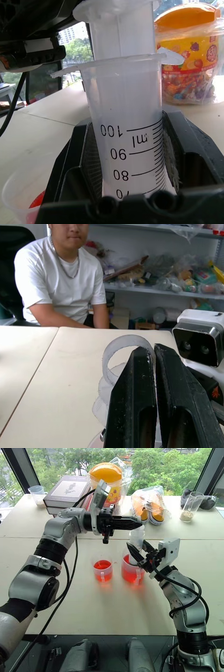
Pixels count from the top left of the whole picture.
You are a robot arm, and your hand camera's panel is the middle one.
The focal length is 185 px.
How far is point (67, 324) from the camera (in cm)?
84.8
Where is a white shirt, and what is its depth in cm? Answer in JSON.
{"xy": [60, 280], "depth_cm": 85.6}
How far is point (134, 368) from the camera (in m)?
0.075
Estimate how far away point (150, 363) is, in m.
0.078
